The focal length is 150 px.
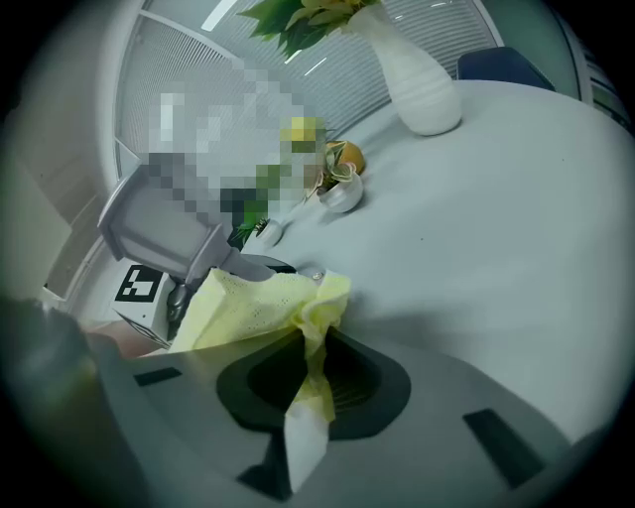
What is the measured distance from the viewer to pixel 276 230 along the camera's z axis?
32.2cm

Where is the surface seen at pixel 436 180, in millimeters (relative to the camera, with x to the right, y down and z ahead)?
(124, -76, 121)

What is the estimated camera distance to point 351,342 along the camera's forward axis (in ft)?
0.250

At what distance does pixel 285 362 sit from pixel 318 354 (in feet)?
0.100

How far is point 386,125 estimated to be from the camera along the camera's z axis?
11.90 inches

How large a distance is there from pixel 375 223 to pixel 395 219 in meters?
0.022

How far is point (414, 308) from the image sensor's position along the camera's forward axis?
8.6 centimetres

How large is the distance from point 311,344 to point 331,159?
190 millimetres

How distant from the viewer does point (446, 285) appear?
0.078 m

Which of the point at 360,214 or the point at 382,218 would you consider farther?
the point at 360,214

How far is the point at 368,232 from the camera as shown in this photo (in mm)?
153

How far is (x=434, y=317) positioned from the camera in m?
0.074

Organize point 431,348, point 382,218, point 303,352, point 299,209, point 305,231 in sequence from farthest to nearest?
1. point 299,209
2. point 305,231
3. point 382,218
4. point 303,352
5. point 431,348

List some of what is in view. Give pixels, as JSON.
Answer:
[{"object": "cloth", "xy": [259, 303]}, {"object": "lamp", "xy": [160, 233]}]

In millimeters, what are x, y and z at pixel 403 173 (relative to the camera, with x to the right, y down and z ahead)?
(112, -104, 163)

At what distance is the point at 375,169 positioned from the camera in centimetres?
21.6

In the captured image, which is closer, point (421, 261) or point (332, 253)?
point (421, 261)

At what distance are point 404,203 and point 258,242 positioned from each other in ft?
1.375
